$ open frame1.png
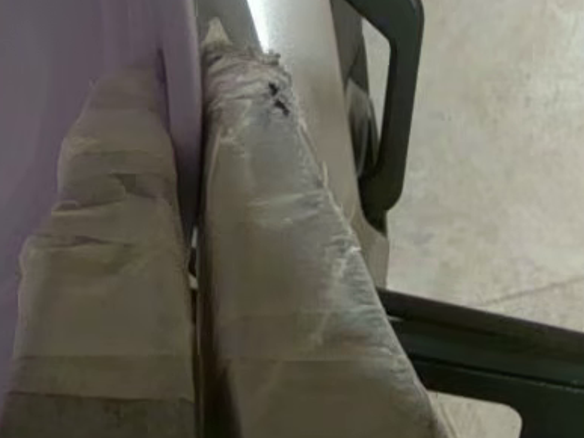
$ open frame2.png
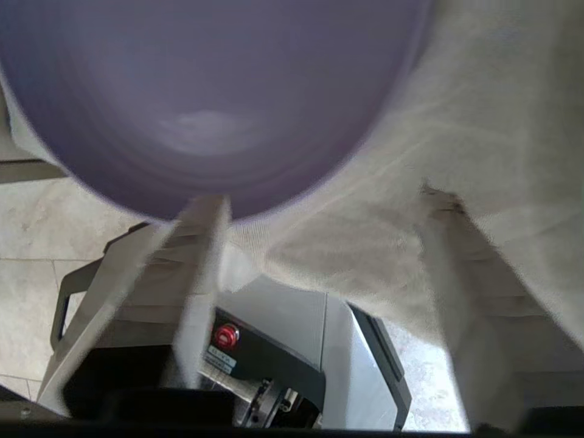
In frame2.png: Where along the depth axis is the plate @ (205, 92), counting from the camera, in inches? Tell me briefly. About 6.9 inches.
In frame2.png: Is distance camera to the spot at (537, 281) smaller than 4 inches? no
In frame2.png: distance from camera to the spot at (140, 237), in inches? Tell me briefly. Depth: 20.2 inches.
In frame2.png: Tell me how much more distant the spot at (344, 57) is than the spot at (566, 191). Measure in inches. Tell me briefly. Just about 0.8 inches.
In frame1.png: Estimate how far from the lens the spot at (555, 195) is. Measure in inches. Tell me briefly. About 32.9 inches.
